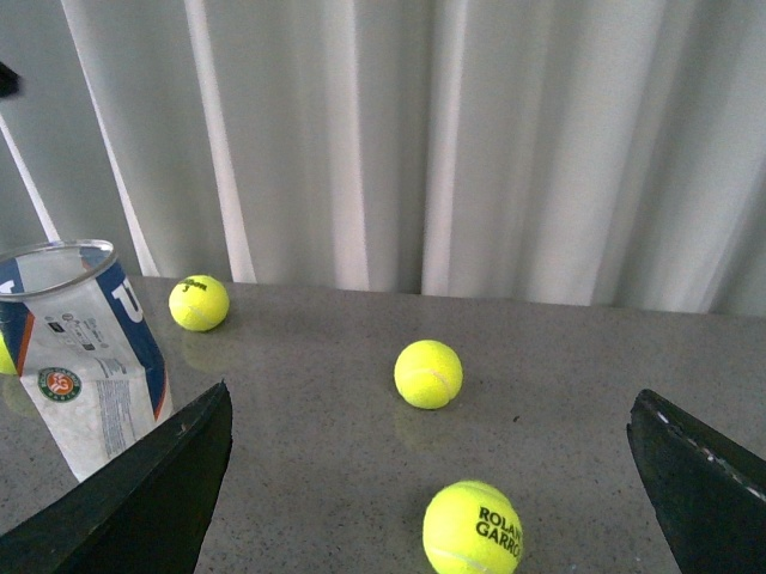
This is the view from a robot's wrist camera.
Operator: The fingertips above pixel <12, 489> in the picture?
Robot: Yes.
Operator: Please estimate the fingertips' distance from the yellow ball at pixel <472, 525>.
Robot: 24.3 cm.
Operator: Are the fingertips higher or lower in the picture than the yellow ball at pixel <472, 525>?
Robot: Higher.
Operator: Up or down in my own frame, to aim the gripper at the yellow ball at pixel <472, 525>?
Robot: Down.
